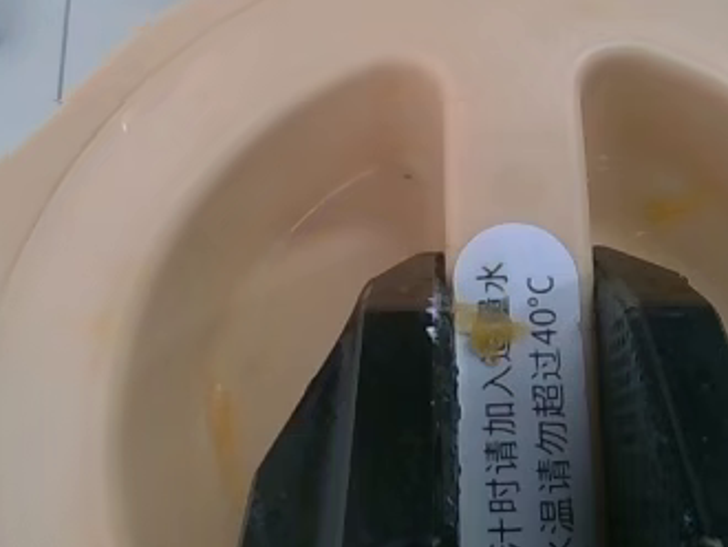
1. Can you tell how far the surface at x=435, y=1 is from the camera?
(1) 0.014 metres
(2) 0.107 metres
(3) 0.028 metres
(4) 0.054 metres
(2) 0.107 metres
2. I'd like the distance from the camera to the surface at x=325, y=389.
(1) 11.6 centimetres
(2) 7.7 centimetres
(2) 7.7 centimetres
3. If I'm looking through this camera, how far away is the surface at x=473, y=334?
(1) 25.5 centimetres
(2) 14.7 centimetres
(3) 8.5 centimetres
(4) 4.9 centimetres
(3) 8.5 centimetres
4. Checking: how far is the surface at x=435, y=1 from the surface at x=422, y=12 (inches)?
0.1 inches
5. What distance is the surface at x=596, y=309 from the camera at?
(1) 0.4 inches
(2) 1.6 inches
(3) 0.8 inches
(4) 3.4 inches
(4) 3.4 inches
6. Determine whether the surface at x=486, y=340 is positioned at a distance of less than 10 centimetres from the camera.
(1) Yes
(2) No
(1) Yes
